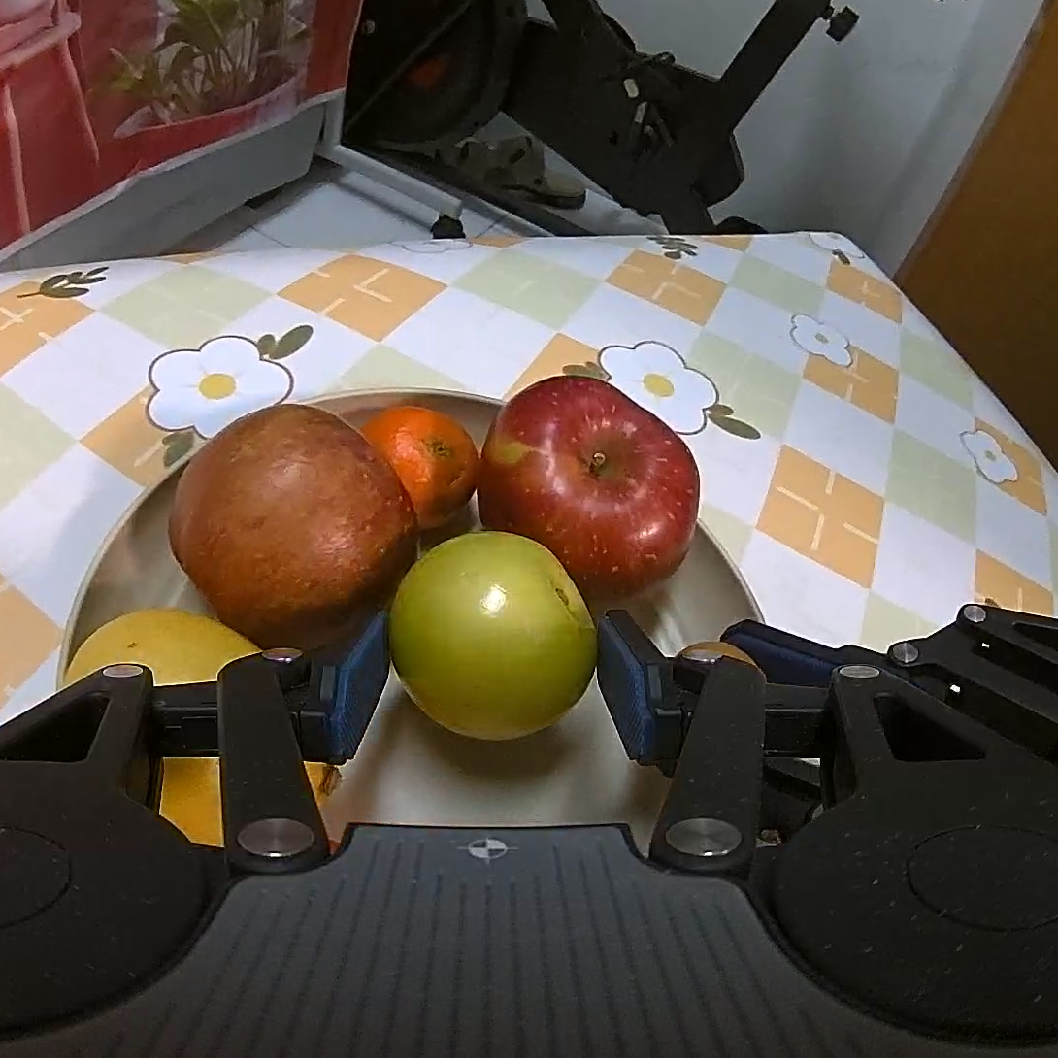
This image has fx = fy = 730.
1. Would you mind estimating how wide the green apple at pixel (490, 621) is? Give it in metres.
Close to 0.040 m.
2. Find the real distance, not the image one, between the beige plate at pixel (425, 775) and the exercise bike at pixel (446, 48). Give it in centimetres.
The distance is about 114.9 cm.
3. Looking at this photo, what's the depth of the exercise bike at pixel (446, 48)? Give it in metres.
Depth: 1.053 m.
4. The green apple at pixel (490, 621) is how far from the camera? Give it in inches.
Somewhere near 5.4 in.
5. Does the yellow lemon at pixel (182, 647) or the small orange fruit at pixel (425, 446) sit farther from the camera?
The small orange fruit lies farther out.
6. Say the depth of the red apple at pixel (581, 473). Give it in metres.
I'd say 0.187 m.
